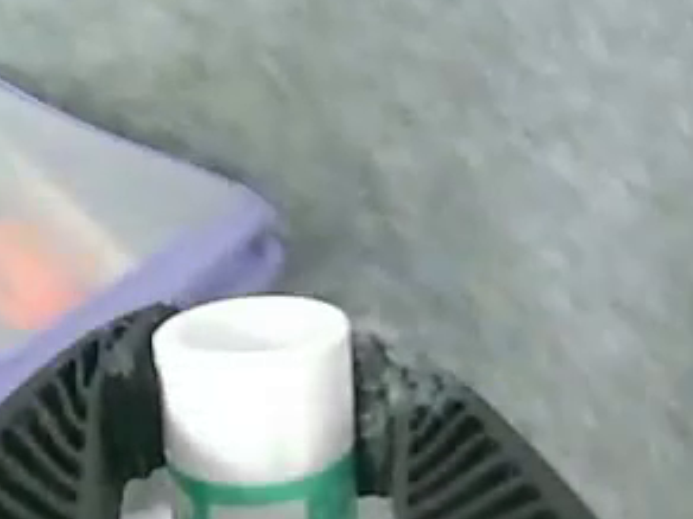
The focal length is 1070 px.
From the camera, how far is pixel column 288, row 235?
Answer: Roughly 0.335 m.
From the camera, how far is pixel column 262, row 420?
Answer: Roughly 0.112 m.
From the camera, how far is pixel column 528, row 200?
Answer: Roughly 0.332 m.
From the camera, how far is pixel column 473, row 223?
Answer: Roughly 0.330 m.
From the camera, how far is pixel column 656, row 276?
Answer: Roughly 0.321 m.
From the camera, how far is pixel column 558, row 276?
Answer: Roughly 0.323 m.
